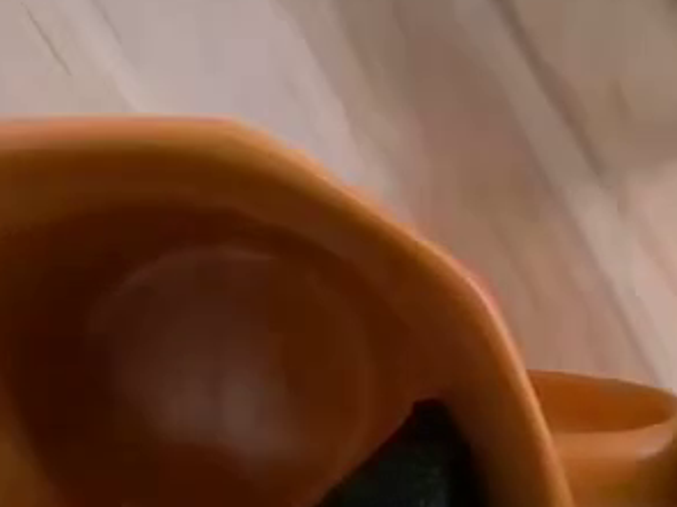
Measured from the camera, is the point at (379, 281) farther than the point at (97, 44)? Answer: Nope
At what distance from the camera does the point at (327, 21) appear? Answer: ~18.9 centimetres
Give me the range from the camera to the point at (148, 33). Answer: ~19.7 centimetres
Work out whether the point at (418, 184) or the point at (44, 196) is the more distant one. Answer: The point at (418, 184)
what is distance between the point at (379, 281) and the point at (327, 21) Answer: ~11.3 centimetres
